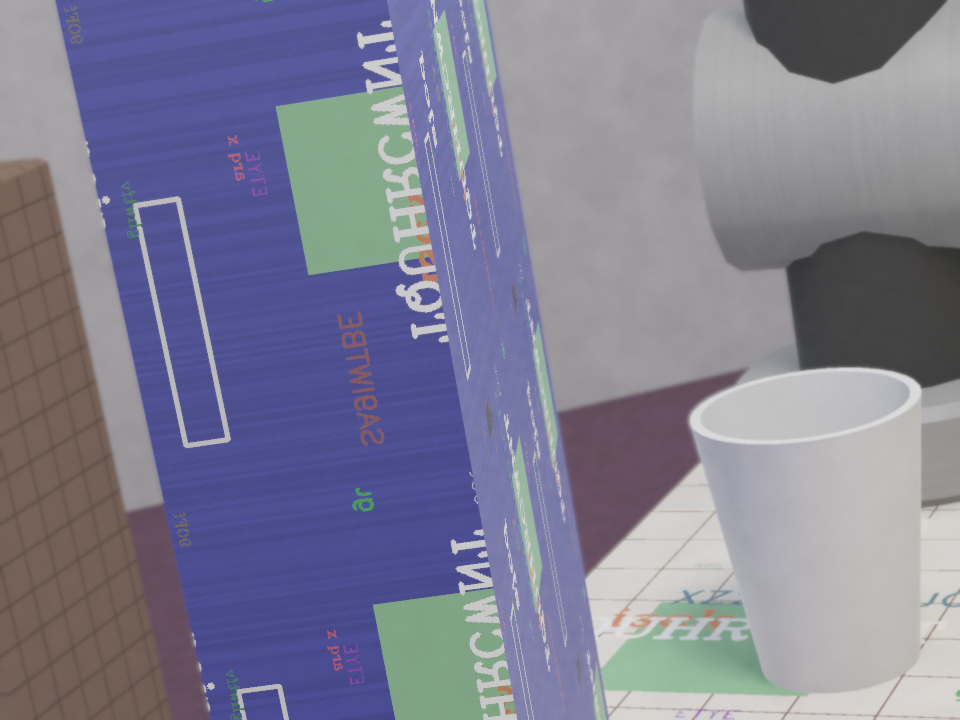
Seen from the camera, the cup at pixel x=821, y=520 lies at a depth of 695 mm.
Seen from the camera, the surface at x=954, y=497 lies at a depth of 843 mm.
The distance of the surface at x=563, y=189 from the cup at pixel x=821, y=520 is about 2692 mm.
